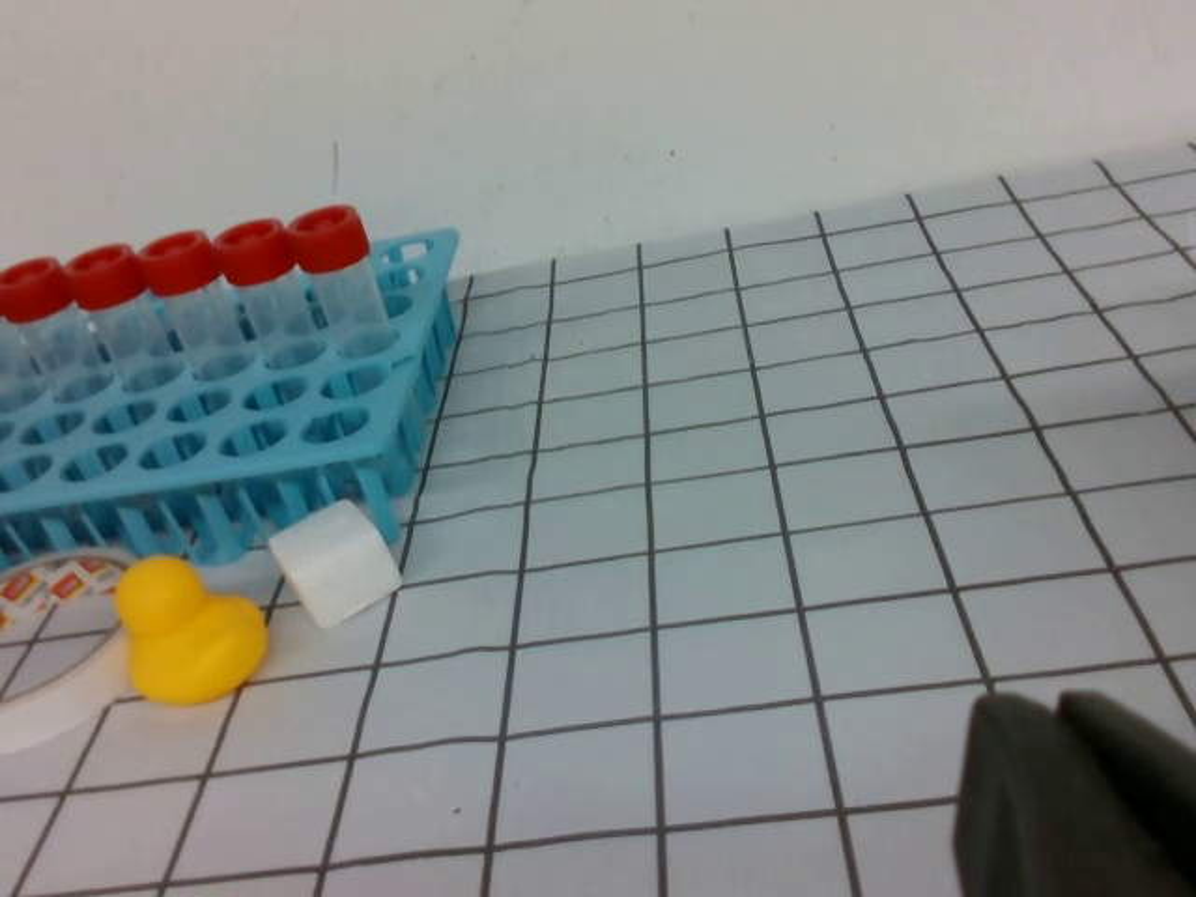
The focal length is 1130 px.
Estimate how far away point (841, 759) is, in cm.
27.3
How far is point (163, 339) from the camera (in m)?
0.403
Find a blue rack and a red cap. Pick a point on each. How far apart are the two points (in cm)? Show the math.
Blue rack: pixel (193, 466), depth ~ 35.3 cm
Red cap: pixel (329, 242), depth ~ 37.1 cm
Difference in the image plane ~ 8.3 cm
Depth difference = 37.1 - 35.3 = 1.8 cm
Straight-line distance = sqrt(difference in the image plane**2 + depth difference**2) = sqrt(8.3**2 + 1.8**2) = 8.5 cm
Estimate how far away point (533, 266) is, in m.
0.530
